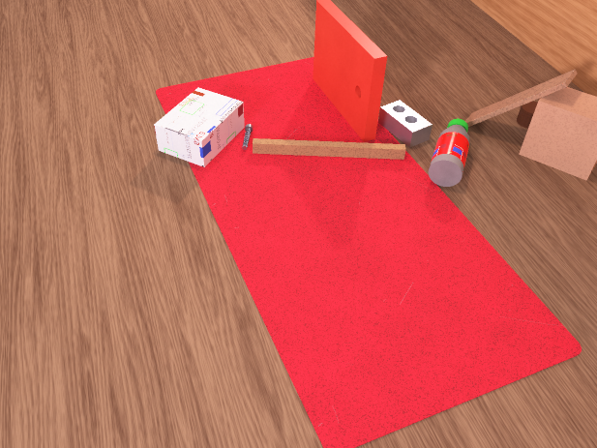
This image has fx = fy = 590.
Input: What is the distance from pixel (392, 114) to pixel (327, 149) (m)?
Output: 0.121 meters
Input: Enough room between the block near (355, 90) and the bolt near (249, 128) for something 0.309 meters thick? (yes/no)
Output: no
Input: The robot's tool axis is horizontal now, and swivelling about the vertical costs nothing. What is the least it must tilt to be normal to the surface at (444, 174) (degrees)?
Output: 0°
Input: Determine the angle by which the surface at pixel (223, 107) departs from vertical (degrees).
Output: 90°
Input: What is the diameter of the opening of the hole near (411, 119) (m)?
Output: 0.019 meters
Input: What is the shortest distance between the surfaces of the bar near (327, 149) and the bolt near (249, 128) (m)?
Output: 0.007 meters
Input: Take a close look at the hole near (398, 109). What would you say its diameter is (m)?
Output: 0.019 meters
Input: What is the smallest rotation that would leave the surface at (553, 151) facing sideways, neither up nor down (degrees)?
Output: 0°
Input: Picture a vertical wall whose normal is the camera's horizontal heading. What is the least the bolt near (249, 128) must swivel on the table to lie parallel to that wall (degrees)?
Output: 86°
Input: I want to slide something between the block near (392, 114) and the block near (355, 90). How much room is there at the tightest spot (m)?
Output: 0.024 meters
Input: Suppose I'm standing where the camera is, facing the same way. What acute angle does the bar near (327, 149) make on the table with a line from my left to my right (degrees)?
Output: 2°
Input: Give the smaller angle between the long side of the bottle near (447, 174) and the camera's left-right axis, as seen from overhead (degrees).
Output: 71°
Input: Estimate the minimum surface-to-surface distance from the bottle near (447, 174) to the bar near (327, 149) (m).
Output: 0.039 meters
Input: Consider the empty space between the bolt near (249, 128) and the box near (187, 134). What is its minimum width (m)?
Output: 0.005 meters
